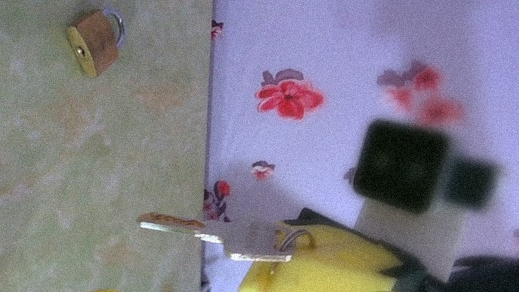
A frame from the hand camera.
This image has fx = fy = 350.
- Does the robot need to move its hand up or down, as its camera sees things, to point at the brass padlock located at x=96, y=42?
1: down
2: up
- 2: up
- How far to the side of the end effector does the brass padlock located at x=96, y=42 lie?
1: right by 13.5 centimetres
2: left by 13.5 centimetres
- 2: left by 13.5 centimetres
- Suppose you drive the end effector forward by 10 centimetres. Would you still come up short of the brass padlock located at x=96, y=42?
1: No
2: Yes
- 2: Yes
